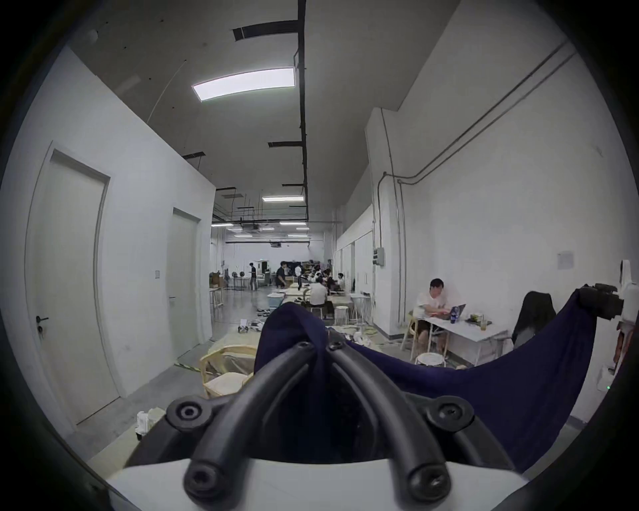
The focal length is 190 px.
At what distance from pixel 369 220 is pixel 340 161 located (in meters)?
2.931

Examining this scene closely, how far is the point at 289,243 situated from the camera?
7467 mm

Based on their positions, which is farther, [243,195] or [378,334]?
[243,195]

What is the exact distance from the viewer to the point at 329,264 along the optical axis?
305.33 inches

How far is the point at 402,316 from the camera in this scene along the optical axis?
132.02 inches

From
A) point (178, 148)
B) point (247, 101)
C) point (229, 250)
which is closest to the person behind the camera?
point (247, 101)

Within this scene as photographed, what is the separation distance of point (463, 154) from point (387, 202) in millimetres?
1795

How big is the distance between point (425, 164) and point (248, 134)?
473.3 centimetres

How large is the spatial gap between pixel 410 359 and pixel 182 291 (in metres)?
3.713

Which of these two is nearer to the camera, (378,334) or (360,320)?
(378,334)

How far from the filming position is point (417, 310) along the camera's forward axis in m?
2.681

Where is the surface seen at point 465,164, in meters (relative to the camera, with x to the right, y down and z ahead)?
(2.090, -1.313, 1.969)

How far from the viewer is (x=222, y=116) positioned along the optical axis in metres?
3.567

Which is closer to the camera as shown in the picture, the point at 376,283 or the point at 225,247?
the point at 376,283

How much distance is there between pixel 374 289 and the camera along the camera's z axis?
13.999 ft

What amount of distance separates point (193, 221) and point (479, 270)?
4412 millimetres

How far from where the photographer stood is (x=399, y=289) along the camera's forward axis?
11.139 feet

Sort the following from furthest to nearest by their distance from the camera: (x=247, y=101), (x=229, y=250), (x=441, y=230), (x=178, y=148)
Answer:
1. (x=229, y=250)
2. (x=178, y=148)
3. (x=247, y=101)
4. (x=441, y=230)

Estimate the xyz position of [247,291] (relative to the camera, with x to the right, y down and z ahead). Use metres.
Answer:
(-2.875, 1.412, 7.121)

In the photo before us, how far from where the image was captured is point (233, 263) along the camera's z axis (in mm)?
7332

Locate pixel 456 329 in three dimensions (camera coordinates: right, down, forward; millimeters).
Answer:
(1519, 820, 1649)

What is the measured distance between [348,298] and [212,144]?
21.381 ft

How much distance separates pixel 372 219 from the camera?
4.459m
